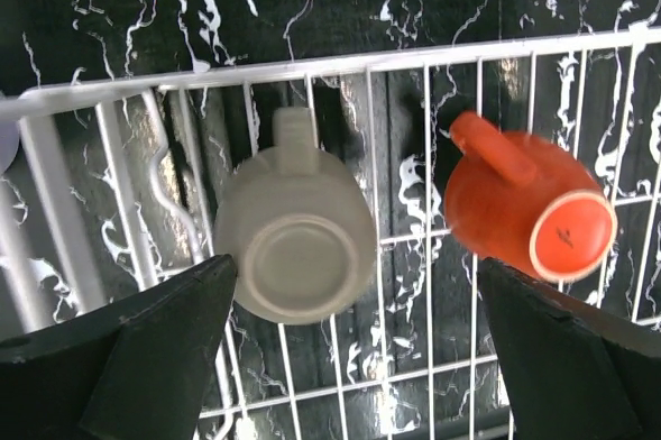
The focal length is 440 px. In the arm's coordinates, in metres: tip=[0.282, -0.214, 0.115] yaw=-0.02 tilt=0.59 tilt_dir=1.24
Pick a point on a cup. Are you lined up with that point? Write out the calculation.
Cup: pixel (528, 207)
Going straight down, the gripper lands at: (351, 259)
Error right in the image ≈ 0.069 m
Error up in the image ≈ 0.015 m
Image right, in the arm's axes = (cos(yaw), sin(yaw)) = (cos(-0.02), sin(-0.02)) = (1.000, -0.020)
Image up, in the arm's axes = (-sin(yaw), cos(yaw)) = (0.020, 1.000)
Move = error right · image right + error up · image up = 0.069 · (1.000, -0.020) + 0.015 · (0.020, 1.000) = (0.069, 0.014) m
Goal = tip + move = (0.282, -0.214) + (0.069, 0.014) = (0.351, -0.200) m
Length of the move = √(0.069² + 0.014²) = 0.070 m
Lined up (within 0.02 m)? 0.070 ≥ 0.02, so no
